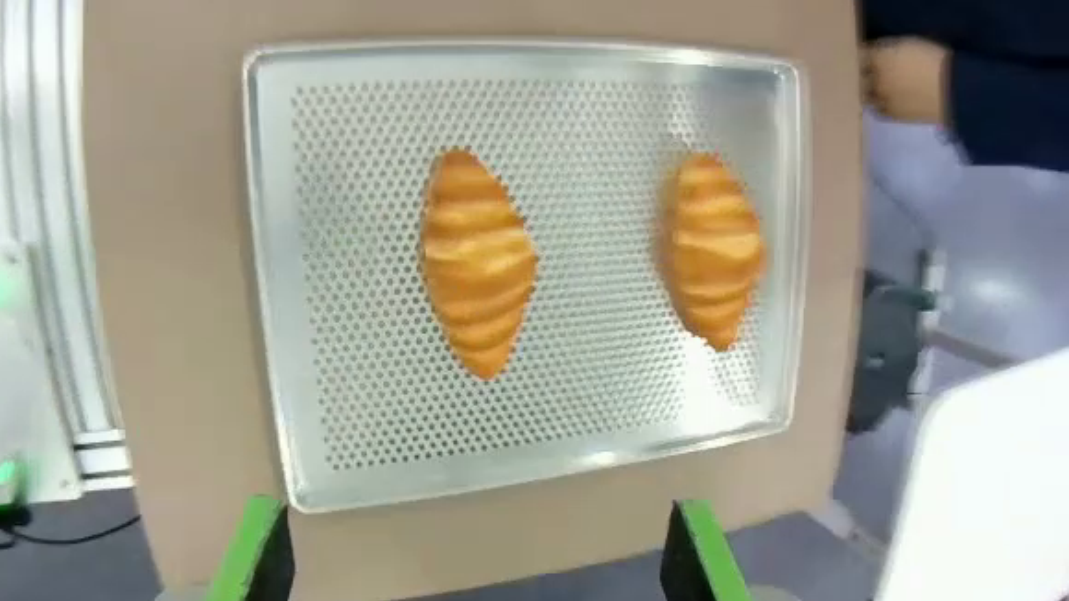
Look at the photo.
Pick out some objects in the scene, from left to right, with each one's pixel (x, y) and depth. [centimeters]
perforated metal tray: [371, 404], 44.6 cm
golden croissant: [478, 251], 39.3 cm
golden croissant: [712, 249], 43.4 cm

